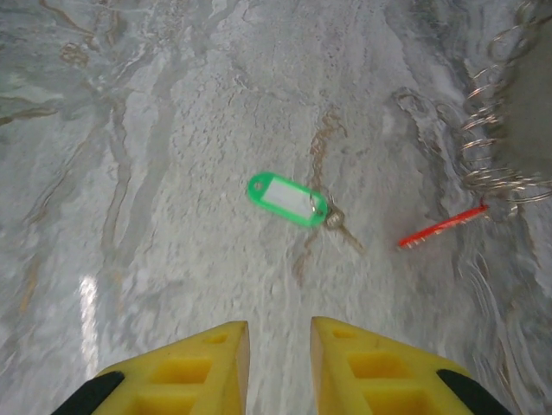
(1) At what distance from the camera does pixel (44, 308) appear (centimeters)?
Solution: About 16.4 centimetres from the camera.
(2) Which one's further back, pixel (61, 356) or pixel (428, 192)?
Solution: Pixel (428, 192), I'd say.
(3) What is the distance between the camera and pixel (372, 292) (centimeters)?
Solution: 18.3 centimetres.
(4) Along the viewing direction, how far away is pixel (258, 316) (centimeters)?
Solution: Looks like 17.2 centimetres.
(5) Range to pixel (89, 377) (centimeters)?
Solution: Depth: 15.5 centimetres.
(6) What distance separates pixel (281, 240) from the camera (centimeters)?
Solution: Around 19.0 centimetres.
